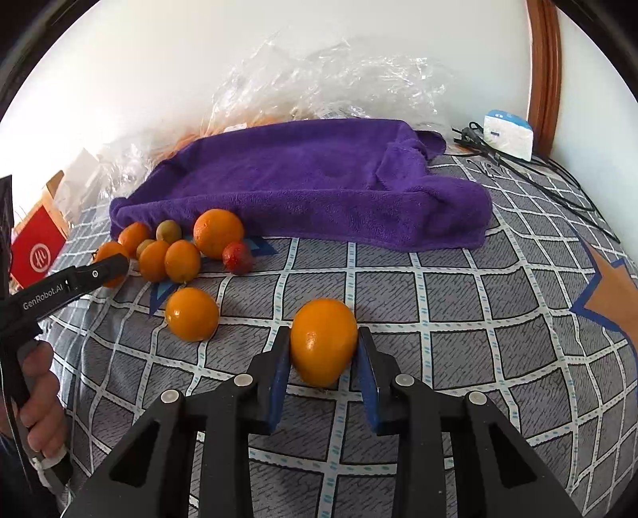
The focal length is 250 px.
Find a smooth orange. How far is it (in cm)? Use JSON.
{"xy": [324, 326], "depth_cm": 10.1}
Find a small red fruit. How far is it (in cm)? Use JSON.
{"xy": [238, 259], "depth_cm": 15.7}
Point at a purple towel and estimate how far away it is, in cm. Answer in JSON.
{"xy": [357, 180], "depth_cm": 22.2}
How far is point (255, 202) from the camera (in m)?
0.17
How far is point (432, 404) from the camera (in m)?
0.06
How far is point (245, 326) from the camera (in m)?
0.14
